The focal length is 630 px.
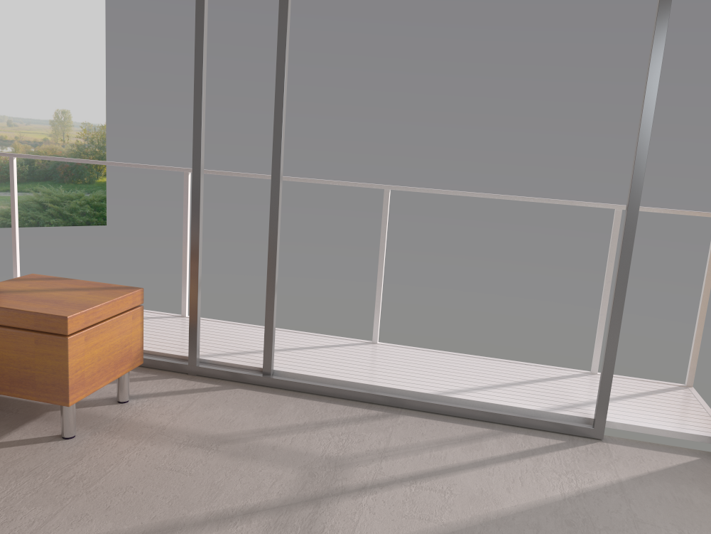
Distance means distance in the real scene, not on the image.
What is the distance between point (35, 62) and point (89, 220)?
18.2 ft

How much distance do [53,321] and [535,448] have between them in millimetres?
2179

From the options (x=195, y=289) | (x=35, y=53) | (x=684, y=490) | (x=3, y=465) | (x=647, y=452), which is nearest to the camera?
(x=3, y=465)

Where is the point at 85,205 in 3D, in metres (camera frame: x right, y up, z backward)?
(-9.72, 2.20, -22.65)

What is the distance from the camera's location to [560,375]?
146 inches

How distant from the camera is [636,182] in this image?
2.81 metres

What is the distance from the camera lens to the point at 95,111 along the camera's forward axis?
2223 centimetres

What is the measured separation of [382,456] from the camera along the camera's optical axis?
2.74m

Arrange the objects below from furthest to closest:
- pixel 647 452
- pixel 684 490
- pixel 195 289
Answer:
pixel 195 289 → pixel 647 452 → pixel 684 490

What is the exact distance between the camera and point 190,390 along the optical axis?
329 cm

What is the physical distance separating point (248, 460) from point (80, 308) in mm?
948

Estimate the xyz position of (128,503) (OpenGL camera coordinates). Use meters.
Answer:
(-0.82, -0.85, -2.27)

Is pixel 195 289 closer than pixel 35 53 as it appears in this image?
Yes

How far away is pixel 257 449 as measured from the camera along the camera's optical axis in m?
2.72

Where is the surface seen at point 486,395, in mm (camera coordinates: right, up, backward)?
(685, -674, -3308)

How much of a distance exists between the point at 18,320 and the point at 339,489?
1.47 m

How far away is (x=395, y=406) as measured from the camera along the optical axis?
3.25 meters

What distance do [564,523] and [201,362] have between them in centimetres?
207

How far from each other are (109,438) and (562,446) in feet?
6.74

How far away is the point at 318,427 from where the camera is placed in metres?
2.97

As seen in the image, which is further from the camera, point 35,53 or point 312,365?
point 35,53

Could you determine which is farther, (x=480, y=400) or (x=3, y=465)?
(x=480, y=400)

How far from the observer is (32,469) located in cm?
244
